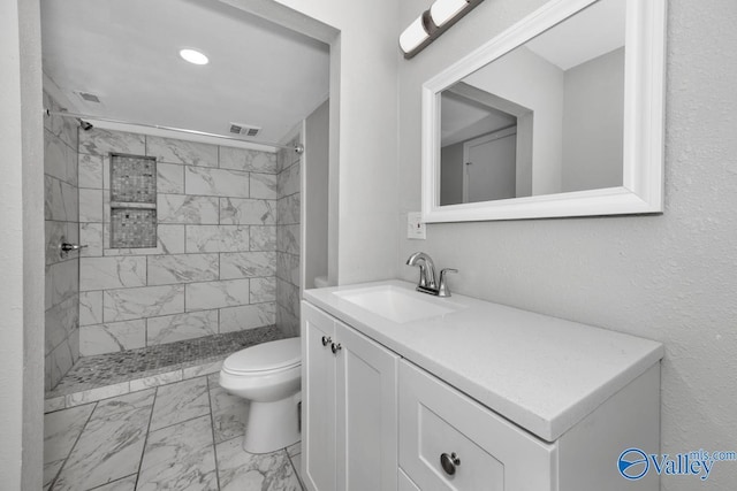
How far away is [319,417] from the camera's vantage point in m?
1.04

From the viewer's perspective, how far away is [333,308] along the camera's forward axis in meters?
0.92

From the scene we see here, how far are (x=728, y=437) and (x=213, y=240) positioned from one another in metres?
3.45

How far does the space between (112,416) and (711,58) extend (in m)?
3.03

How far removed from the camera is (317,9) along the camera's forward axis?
4.12 ft

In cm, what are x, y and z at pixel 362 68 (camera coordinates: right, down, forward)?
(-3, -89, 139)

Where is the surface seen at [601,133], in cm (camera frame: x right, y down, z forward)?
(63, -30, 74)

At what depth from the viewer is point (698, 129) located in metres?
0.59

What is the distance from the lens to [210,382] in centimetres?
218

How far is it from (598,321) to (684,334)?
154mm

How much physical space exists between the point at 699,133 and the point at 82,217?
147 inches

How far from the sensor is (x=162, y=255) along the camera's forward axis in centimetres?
277

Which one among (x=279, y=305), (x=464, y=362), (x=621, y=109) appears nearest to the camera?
(x=464, y=362)

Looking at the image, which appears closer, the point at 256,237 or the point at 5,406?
the point at 5,406

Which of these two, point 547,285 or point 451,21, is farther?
point 451,21

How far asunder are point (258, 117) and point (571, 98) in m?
2.37

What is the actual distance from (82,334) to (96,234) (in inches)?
34.8

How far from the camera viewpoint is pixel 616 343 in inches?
24.8

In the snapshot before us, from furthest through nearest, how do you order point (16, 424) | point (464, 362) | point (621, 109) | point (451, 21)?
point (451, 21)
point (16, 424)
point (621, 109)
point (464, 362)

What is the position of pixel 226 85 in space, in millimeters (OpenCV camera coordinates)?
(-995, -1120, 1930)

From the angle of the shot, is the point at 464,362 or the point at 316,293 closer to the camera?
the point at 464,362

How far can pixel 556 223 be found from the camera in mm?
831

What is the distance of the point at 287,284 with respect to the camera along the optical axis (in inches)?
117
